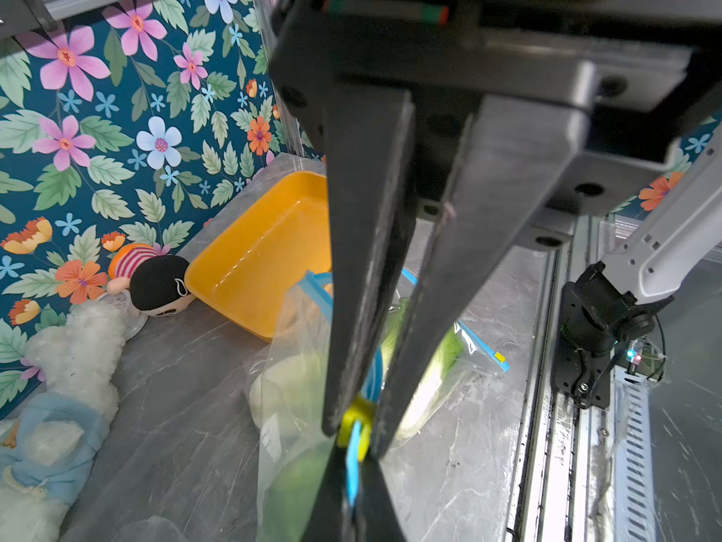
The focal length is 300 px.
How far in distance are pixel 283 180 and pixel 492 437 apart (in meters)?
0.59

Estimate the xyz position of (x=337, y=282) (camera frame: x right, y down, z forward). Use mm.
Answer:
(-6, 3, 77)

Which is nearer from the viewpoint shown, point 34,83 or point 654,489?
point 654,489

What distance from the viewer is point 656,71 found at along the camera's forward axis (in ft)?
0.19

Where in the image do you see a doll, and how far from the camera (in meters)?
(159, 282), 0.498 meters

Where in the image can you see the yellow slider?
[357, 418]

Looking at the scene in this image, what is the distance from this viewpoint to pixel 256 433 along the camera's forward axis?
430mm

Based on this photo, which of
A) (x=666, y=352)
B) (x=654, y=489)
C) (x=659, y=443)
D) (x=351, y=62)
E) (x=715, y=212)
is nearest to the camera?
(x=351, y=62)

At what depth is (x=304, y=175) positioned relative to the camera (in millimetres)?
680

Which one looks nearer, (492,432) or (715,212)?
(715,212)

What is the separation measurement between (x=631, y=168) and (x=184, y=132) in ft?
2.38

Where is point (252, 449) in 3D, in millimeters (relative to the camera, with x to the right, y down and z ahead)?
(-152, 233, 419)

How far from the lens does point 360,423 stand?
0.289ft

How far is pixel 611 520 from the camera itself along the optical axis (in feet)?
1.16

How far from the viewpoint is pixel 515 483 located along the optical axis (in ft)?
1.25

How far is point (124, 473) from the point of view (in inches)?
15.98

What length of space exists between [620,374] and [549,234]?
501 millimetres

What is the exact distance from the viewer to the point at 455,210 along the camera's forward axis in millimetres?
65

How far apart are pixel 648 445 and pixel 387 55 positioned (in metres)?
0.56
